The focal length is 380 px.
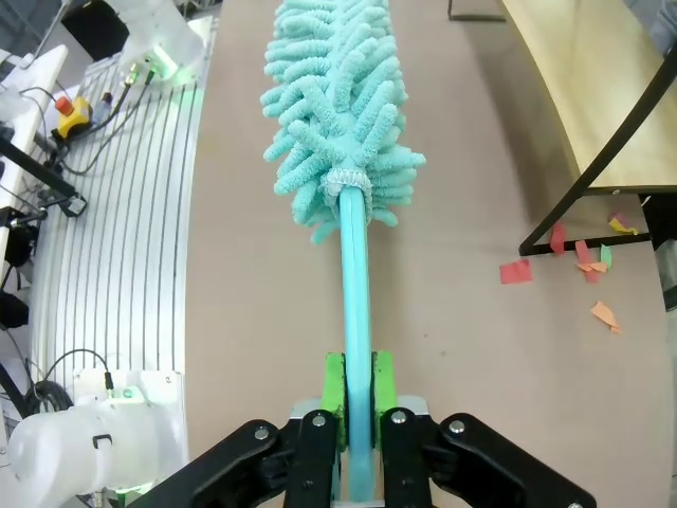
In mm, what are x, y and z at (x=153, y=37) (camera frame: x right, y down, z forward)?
(-380, -465, 633)

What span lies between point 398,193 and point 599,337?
1.142 ft

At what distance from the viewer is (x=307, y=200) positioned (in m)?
0.164

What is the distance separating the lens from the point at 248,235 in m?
0.451

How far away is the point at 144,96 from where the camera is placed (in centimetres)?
72.9

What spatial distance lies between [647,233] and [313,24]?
473mm

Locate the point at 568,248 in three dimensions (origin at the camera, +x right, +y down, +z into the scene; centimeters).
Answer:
(27.1, -1.5, 39.0)

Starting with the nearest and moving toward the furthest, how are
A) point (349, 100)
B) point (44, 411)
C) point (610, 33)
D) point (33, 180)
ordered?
1. point (349, 100)
2. point (610, 33)
3. point (44, 411)
4. point (33, 180)

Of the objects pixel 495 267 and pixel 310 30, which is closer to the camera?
pixel 310 30

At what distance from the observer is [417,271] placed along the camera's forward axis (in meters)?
0.411

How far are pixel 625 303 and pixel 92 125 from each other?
1054 millimetres

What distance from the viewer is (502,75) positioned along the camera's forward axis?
0.470 metres

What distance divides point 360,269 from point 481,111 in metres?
0.418

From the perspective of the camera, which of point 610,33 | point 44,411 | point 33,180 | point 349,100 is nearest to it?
point 349,100

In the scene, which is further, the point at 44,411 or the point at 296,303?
the point at 44,411

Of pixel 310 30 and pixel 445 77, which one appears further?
pixel 445 77

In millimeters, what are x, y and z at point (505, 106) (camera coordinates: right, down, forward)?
(229, -210, 454)

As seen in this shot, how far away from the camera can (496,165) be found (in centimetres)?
43.2

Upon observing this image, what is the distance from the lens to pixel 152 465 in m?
0.477

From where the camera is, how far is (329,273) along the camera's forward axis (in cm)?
42.5

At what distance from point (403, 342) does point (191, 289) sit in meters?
0.256

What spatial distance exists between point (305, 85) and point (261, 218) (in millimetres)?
318

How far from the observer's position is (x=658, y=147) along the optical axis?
0.244 m
